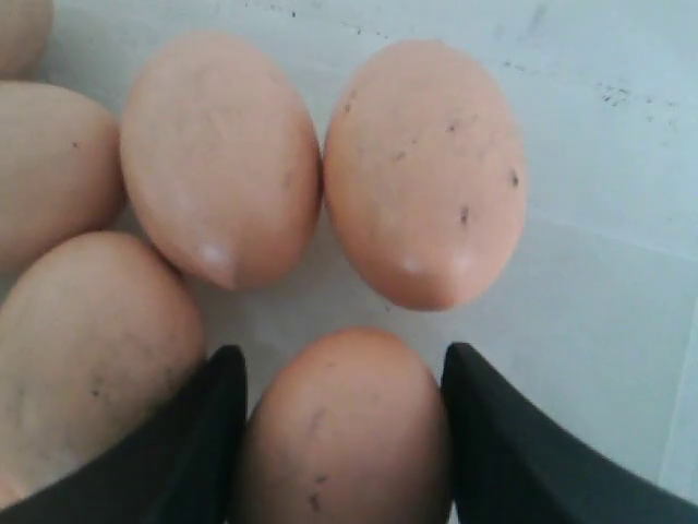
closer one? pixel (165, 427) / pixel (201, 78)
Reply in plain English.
Between pixel (165, 427) and pixel (201, 78), the one more in the foreground is pixel (165, 427).
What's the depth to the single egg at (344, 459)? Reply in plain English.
Seen from the camera, the single egg at (344, 459) lies at a depth of 88 millimeters.
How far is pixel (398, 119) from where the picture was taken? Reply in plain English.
The depth of pixel (398, 119) is 97 millimeters.
